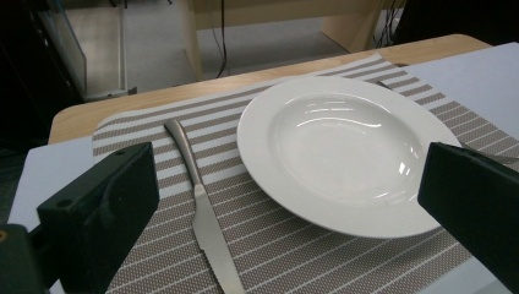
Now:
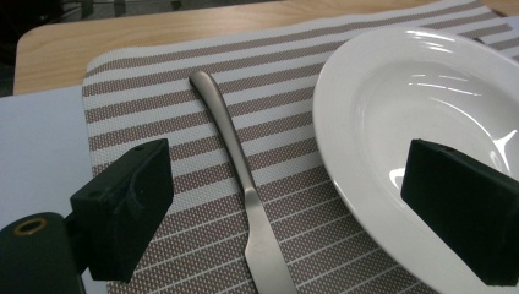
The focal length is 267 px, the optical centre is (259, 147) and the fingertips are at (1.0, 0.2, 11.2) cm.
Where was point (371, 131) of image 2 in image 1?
[285, 144]
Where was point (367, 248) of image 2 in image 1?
[284, 217]
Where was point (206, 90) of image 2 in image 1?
[174, 130]
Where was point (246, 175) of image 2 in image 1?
[197, 178]
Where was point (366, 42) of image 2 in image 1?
[277, 88]
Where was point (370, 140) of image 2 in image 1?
[285, 149]
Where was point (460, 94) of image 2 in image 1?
[340, 111]
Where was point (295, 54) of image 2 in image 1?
[240, 104]
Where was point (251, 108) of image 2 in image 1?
[206, 139]
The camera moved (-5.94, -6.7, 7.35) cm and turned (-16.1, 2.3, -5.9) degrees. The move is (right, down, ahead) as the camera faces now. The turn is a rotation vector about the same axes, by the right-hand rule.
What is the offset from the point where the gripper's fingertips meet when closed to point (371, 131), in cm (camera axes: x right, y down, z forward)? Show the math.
In image 1: (285, 144)
Lens distortion: small
With the camera's turn undone = (285, 144) rotated by (16.1, -2.3, 5.9) degrees = (279, 69)
Parallax in x = 279 - 371 = -92 px
Pixels from centre = 279 - 259 = 20 px
Depth = (focal length * move right - pixels from centre * move ahead) / parallax = (267 * (-5.94) - 20 * 7.35) / (-92) = (-1585.98 - 147) / (-92) = -1732.98 / (-92) = 18.8 cm
Right of the camera = (x - centre x) * depth / focal length = (371 - 259) * 18.8 / 267 = 7.9 cm
Down from the camera = (y - centre y) * depth / focal length = (131 - 147) * 18.8 / 267 = -1.1 cm
From the fingertips = (right, down, depth) - fingertips = (7.9, -1.1, 18.8) - (1.0, 0.2, 11.2) = (6.9, -1.3, 7.6) cm
Between the fingers? no
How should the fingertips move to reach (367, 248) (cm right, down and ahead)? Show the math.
In image 1: (284, 217)
Lens distortion: small
With the camera's turn undone = (284, 217) rotated by (16.1, -2.3, 5.9) degrees = (269, 142)
Parallax in y = 142 - 248 = -106 px
Pixels from centre = 142 - 147 = -5 px
Depth = (focal length * move down - pixels from centre * move ahead) / parallax = (267 * (-6.7) - (-5) * 7.35) / (-106) = (-1788.9 - (-36.75)) / (-106) = -1752.15 / (-106) = 16.5 cm
Right of the camera = (x - centre x) * depth / focal length = (367 - 259) * 16.5 / 267 = 6.7 cm
Down from the camera = (y - centre y) * depth / focal length = (248 - 147) * 16.5 / 267 = 6.2 cm
From the fingertips = (right, down, depth) - fingertips = (6.7, 6.2, 16.5) - (1.0, 0.2, 11.2) = (5.7, 6.0, 5.3) cm
Between the fingers? no
